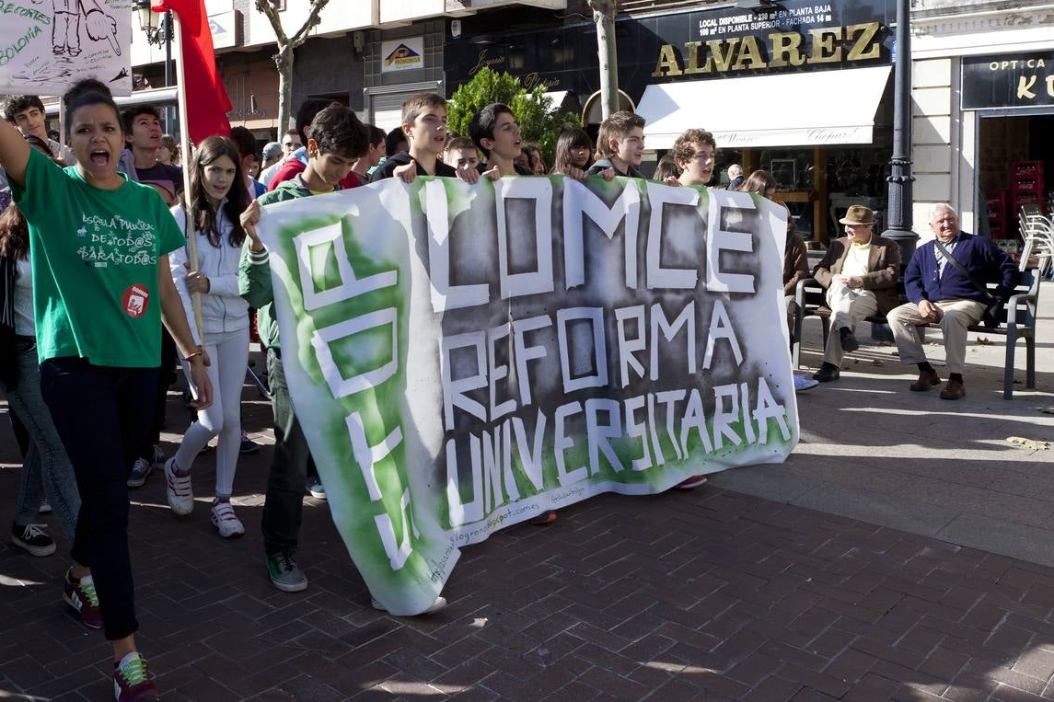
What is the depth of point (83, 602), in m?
3.932
